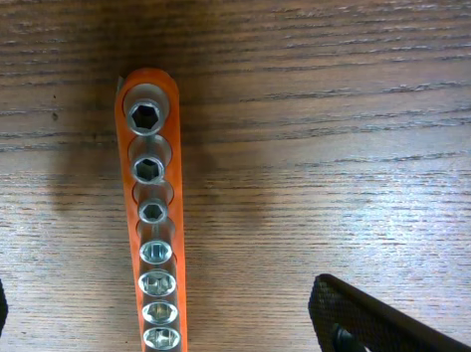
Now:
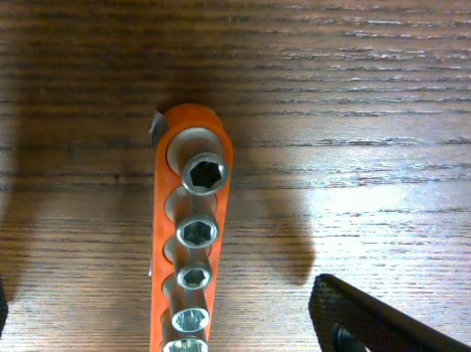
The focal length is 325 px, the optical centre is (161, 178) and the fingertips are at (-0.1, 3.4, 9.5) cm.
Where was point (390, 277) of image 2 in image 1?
[360, 228]
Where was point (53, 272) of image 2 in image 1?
[51, 224]
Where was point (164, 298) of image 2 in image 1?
[138, 238]
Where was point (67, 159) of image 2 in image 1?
[52, 122]
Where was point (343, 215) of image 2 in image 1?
[301, 165]
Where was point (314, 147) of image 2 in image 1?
[262, 101]
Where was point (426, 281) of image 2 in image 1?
[396, 232]
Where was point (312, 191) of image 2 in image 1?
[267, 143]
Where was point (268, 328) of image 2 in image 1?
[248, 280]
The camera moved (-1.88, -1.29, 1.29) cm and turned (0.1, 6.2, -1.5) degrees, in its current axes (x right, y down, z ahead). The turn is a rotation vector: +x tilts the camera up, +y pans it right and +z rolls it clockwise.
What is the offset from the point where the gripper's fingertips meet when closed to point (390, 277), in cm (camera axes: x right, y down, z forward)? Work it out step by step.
In image 1: (360, 228)
Lens distortion: small
Corrected for the turn = (360, 228) rotated by (-0.1, -6.2, 1.5) degrees = (313, 230)
Parallax in x = 313 - 390 = -77 px
Pixels from centre = 313 - 161 = 152 px
Depth = (focal length * move right - pixels from centre * move ahead) / parallax = (325 * (-1.88) - 152 * 1.29) / (-77) = (-611 - 196.08) / (-77) = -807.08 / (-77) = 10.5 cm
Right of the camera = (x - centre x) * depth / focal length = (390 - 161) * 10.5 / 325 = 7.4 cm
Down from the camera = (y - centre y) * depth / focal length = (277 - 178) * 10.5 / 325 = 3.2 cm
From the fingertips = (right, down, depth) - fingertips = (7.4, 3.2, 10.5) - (-0.1, 3.4, 9.5) = (7.5, -0.2, 1.0) cm
Is that point where the fingertips would close? no
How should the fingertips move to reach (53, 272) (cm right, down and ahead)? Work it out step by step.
In image 1: (51, 224)
Lens distortion: small
Corrected for the turn = (51, 224) rotated by (-0.1, -6.2, 1.5) degrees = (9, 223)
Parallax in y = 223 - 272 = -49 px
Pixels from centre = 223 - 178 = 45 px
Depth = (focal length * move down - pixels from centre * move ahead) / parallax = (325 * (-1.29) - 45 * 1.29) / (-49) = (-419.25 - 58.05) / (-49) = -477.3 / (-49) = 9.7 cm
Right of the camera = (x - centre x) * depth / focal length = (53 - 161) * 9.7 / 325 = -3.2 cm
Down from the camera = (y - centre y) * depth / focal length = (272 - 178) * 9.7 / 325 = 2.8 cm
From the fingertips = (right, down, depth) - fingertips = (-3.2, 2.8, 9.7) - (-0.1, 3.4, 9.5) = (-3.1, -0.6, 0.2) cm
Is that point where the fingertips would close? maybe
